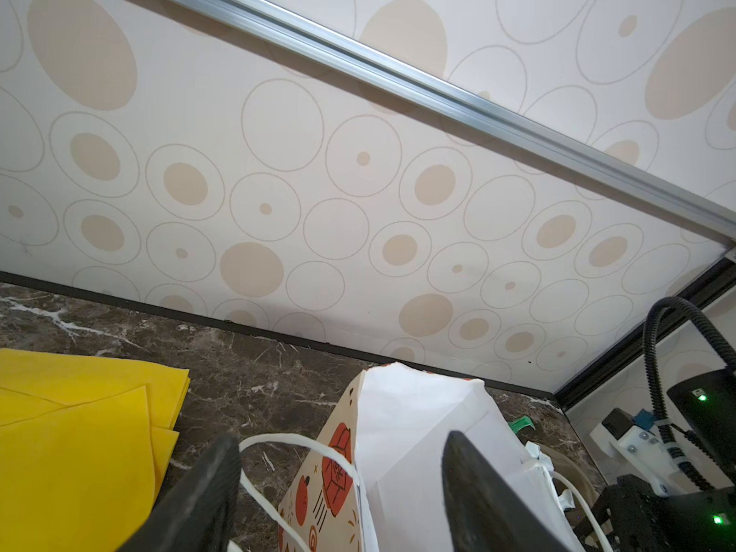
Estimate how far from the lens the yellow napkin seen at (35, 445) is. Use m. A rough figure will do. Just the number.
0.26

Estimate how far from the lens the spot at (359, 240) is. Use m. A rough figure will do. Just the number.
0.50

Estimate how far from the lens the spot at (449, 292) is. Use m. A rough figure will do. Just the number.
0.59

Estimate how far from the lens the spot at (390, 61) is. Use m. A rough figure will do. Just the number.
0.33

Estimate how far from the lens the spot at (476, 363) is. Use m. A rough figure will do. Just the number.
0.71

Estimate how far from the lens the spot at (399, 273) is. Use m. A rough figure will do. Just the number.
0.55

